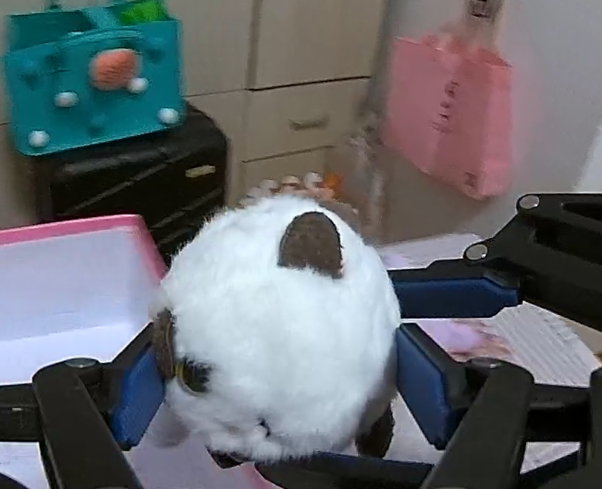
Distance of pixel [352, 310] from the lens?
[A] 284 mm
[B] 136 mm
B

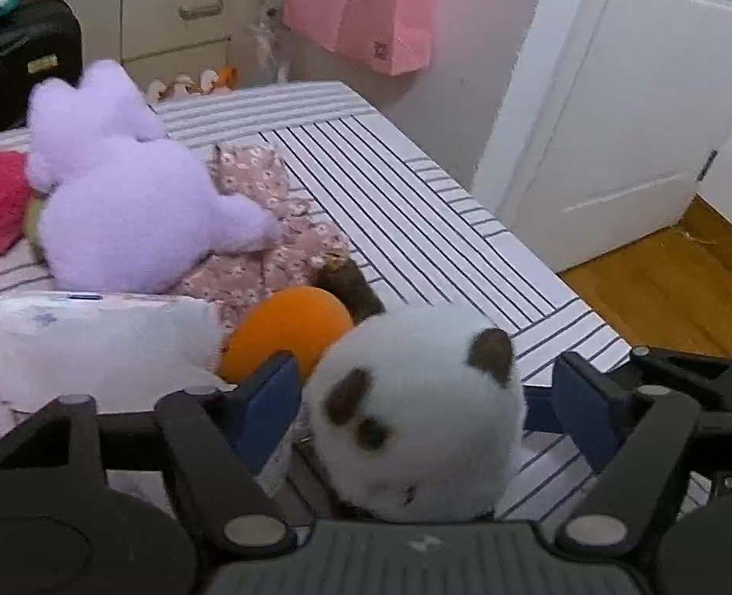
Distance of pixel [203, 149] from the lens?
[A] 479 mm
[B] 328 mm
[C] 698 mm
B

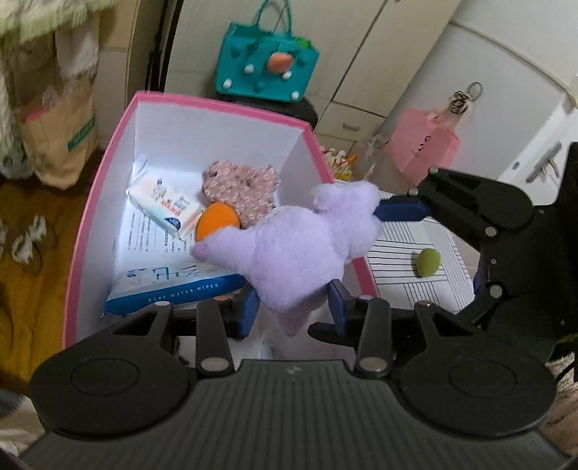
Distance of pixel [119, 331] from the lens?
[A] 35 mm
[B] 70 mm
B

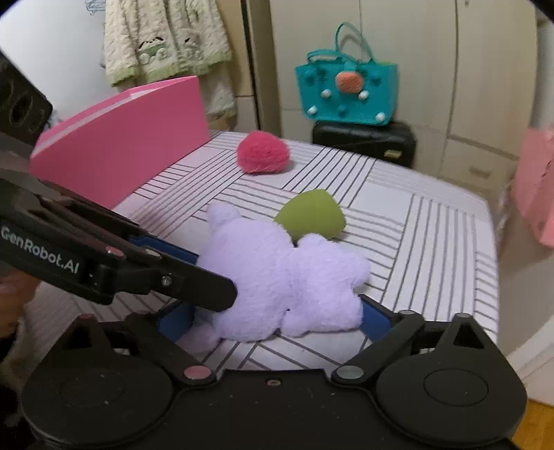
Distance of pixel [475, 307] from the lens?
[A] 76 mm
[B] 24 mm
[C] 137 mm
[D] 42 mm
C

